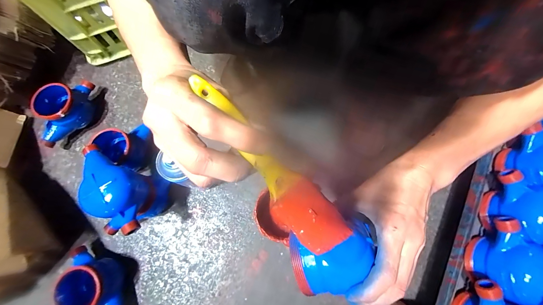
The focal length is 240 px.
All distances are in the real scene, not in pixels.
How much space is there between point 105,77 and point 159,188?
336 millimetres

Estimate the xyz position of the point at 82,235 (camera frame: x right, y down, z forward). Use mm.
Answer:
(-383, 169, 480)

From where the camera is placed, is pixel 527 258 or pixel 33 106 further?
pixel 33 106

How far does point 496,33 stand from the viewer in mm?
140

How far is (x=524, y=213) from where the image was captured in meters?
0.33

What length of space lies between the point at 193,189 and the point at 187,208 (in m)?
0.04

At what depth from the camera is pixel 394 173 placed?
262 mm

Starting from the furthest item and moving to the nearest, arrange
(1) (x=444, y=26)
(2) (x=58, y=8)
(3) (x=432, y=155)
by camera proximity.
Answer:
(2) (x=58, y=8) → (3) (x=432, y=155) → (1) (x=444, y=26)

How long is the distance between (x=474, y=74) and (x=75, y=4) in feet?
2.00

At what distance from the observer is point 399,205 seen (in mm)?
238

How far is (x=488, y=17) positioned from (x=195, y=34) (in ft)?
0.69

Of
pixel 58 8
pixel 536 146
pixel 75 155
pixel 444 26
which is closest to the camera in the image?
pixel 444 26

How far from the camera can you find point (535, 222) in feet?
1.06

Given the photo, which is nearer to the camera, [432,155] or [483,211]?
[432,155]

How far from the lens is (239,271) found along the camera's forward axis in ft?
1.55

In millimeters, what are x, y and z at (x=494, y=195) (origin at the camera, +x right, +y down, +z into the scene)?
(354, 68, 374)

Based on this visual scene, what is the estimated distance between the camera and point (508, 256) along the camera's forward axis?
31.4 centimetres

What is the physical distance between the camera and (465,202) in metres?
0.40

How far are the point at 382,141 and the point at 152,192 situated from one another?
483 millimetres

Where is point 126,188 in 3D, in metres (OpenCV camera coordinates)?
(-0.224, 0.056, 0.363)

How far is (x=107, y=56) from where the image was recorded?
56.6cm

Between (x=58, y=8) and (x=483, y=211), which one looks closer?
(x=483, y=211)

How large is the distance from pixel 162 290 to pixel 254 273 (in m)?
0.18
